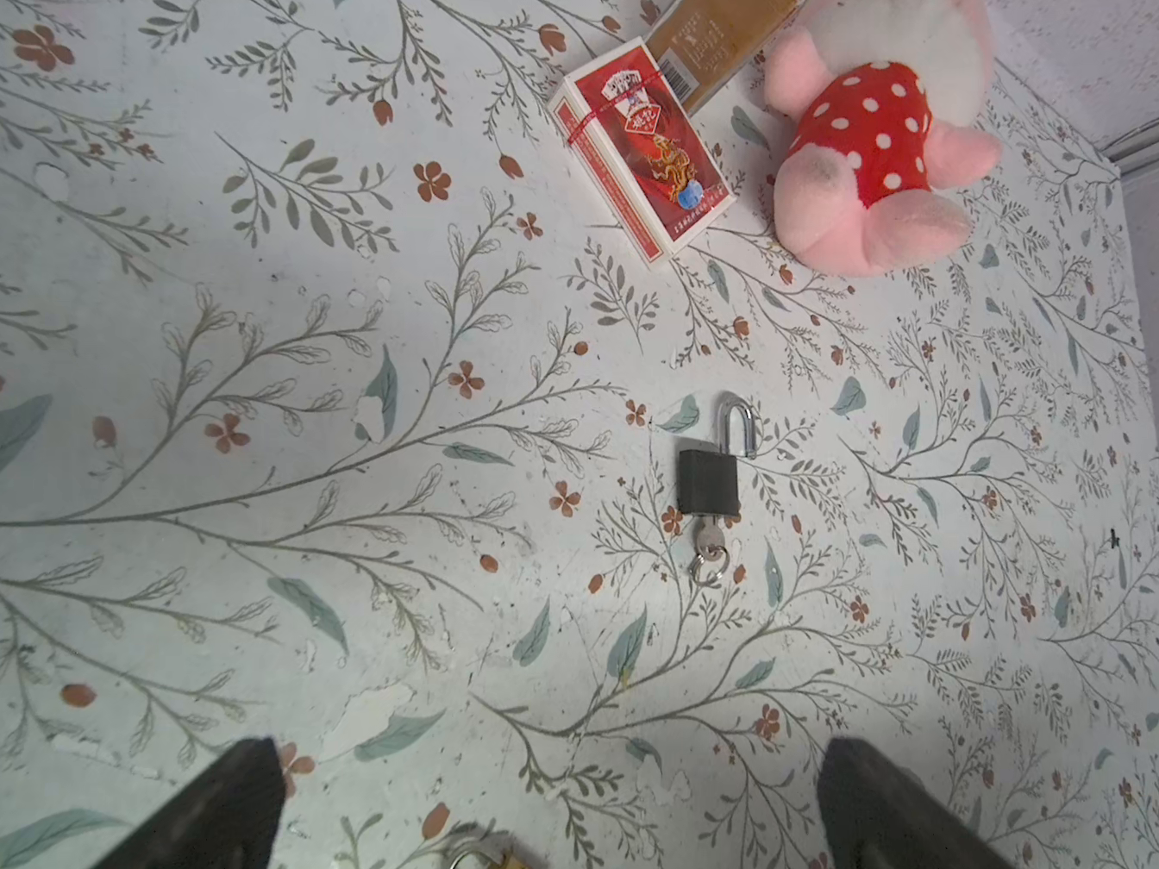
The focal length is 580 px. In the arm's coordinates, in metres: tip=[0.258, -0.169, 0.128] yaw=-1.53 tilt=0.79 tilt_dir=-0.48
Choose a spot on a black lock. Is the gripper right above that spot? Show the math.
Black lock: at (709, 482)
Where the gripper would land: (383, 662)
Error right in the image: about 0.143 m
Error up in the image: about 0.066 m
Image right, in the arm's axes = (cos(yaw), sin(yaw)) = (cos(-1.53), sin(-1.53)) = (0.041, -0.999)
Image up, in the arm's axes = (-sin(yaw), cos(yaw)) = (0.999, 0.041)
Move = error right * image right + error up * image up = 0.143 * (0.041, -0.999) + 0.066 * (0.999, 0.041) = (0.072, -0.140) m
Goal = tip + move = (0.258, -0.169) + (0.072, -0.140) = (0.330, -0.309) m
Distance to move = sqrt(0.072^2 + (-0.140)^2) = 0.157 m
Lined up (within 0.02 m)? 0.157 >= 0.02, so no
